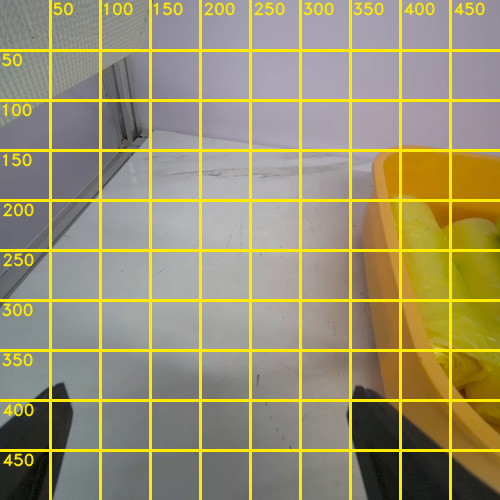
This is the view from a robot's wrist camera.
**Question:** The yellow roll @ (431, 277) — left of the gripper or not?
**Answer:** no

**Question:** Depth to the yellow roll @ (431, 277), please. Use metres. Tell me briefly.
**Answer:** The yellow roll @ (431, 277) lies at roughly 0.173 metres from the camera.

